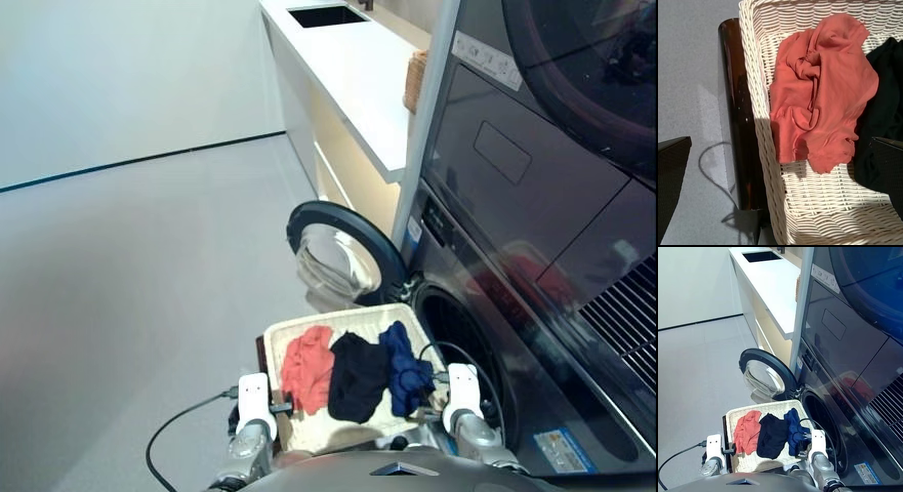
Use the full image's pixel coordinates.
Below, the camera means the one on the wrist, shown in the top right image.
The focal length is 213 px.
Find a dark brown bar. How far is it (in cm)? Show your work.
Position in the image: (739, 115)
Edge pixels: (724, 21), (754, 209)
Size in the image = sqrt((754 - 724)^2 + (209 - 21)^2) = 190 px
Actual size: about 26.8 cm
Depth = focal length * actual size / size in the image = 213 * 26.8 / 190 = 30.0 cm
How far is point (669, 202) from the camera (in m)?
0.086
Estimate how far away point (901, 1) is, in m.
0.294
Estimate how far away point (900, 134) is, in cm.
27.5
